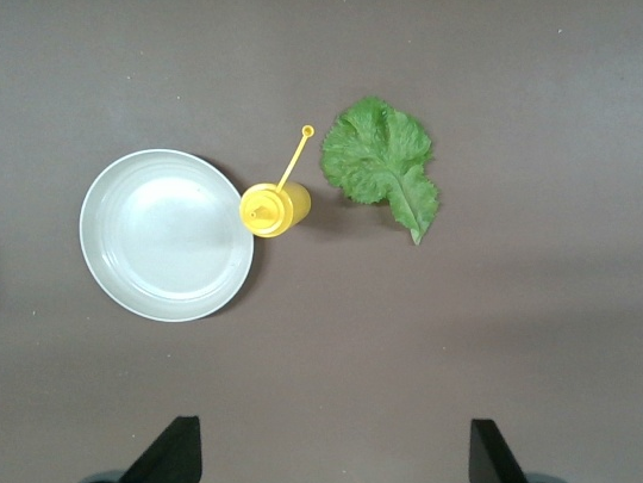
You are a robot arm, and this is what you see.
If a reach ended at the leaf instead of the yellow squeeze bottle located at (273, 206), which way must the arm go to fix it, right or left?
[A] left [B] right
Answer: A
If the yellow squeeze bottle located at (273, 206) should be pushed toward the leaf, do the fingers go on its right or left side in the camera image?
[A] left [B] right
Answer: A
